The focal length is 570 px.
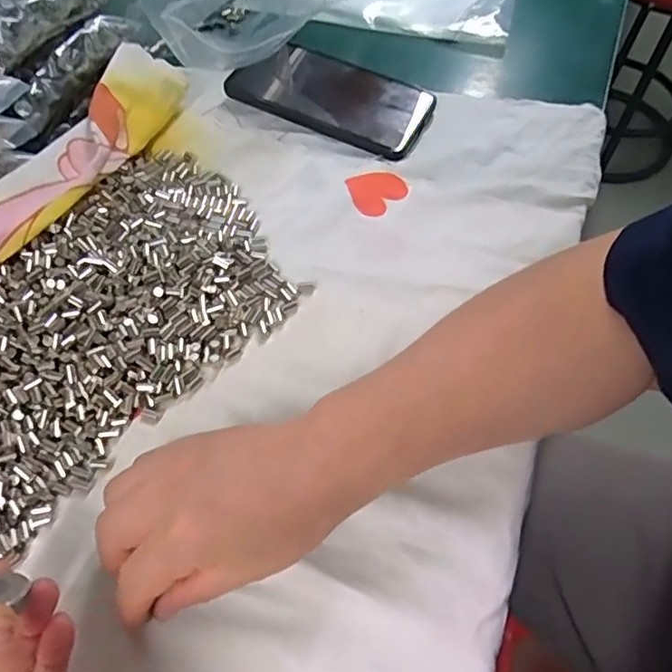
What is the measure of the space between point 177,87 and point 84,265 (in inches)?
7.23

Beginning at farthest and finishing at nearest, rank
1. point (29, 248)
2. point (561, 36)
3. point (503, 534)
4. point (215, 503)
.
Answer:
point (561, 36) > point (29, 248) > point (503, 534) > point (215, 503)

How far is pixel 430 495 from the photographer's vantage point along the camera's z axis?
0.306 meters

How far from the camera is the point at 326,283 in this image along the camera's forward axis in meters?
0.378

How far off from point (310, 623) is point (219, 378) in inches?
5.61

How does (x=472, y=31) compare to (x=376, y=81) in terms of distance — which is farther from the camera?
(x=472, y=31)

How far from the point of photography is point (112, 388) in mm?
325

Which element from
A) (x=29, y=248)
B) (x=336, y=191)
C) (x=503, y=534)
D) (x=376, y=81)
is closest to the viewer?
(x=503, y=534)

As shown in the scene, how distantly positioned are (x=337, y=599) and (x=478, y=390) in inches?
4.76

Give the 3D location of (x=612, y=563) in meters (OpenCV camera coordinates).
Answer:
(0.206, 0.170, 0.438)

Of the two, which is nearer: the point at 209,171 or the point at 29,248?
the point at 29,248

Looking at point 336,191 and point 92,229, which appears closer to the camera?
point 92,229

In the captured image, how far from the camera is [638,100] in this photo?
155.4 centimetres

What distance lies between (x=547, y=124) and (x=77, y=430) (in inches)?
16.22

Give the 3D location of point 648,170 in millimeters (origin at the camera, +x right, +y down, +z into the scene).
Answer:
(790, -420, 1483)

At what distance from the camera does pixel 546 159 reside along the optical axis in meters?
0.439

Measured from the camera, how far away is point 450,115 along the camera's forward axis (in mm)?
474

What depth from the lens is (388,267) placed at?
38.1 centimetres

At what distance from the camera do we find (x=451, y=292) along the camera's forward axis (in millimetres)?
369

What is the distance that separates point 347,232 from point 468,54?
24.6 centimetres

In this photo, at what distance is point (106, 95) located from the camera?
0.420m

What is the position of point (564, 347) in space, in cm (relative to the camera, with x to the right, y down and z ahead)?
(11.1, 0.5, 28.4)

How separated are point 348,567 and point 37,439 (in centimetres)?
18.2
